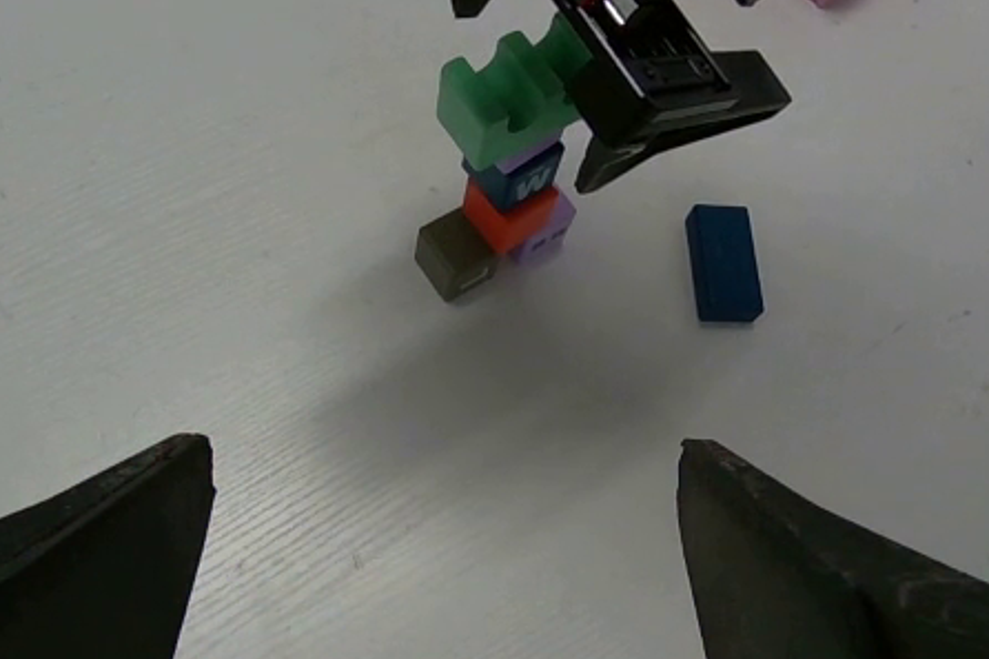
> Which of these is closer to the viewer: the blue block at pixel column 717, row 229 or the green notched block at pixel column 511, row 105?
The closer one is the green notched block.
